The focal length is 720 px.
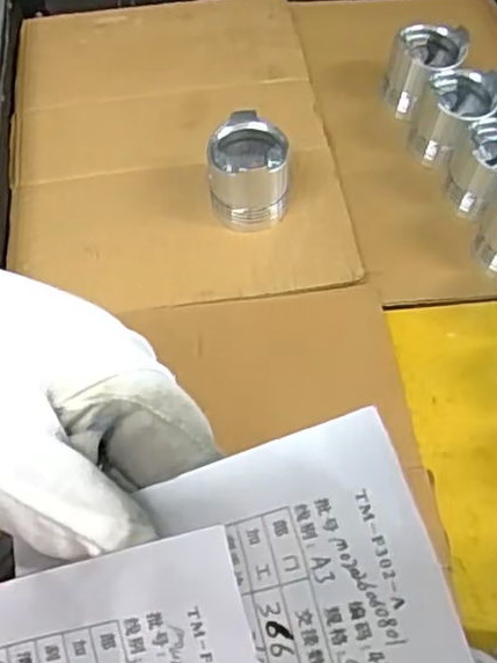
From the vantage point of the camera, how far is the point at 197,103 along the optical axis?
2.973ft

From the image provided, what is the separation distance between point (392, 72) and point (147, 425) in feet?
2.755

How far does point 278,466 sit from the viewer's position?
6.43 inches

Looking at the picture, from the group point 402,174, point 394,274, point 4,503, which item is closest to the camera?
point 4,503

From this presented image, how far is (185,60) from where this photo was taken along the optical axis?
0.937 metres

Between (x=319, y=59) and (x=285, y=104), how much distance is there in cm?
12.5

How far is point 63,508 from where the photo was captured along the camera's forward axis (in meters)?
0.160

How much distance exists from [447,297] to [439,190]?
148mm

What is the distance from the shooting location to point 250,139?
768mm

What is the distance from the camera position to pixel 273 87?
2.998 feet

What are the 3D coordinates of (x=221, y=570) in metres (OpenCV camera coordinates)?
(-0.006, 0.052, 0.158)

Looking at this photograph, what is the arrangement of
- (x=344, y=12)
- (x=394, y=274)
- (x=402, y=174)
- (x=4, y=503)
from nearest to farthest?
(x=4, y=503)
(x=394, y=274)
(x=402, y=174)
(x=344, y=12)

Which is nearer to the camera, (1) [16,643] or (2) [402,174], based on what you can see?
(1) [16,643]

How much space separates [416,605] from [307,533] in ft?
0.086

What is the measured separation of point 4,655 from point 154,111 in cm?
81.6

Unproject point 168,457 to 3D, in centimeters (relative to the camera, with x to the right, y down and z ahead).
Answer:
(-1.9, 3.0, 17.4)

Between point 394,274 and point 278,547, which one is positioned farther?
point 394,274

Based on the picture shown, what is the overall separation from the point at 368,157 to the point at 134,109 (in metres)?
0.299

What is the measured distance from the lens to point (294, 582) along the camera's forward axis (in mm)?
160

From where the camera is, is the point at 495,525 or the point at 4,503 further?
the point at 495,525

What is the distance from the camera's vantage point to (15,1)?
0.990m

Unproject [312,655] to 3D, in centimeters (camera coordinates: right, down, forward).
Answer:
(1.3, 6.8, 15.5)

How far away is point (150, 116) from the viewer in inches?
35.35
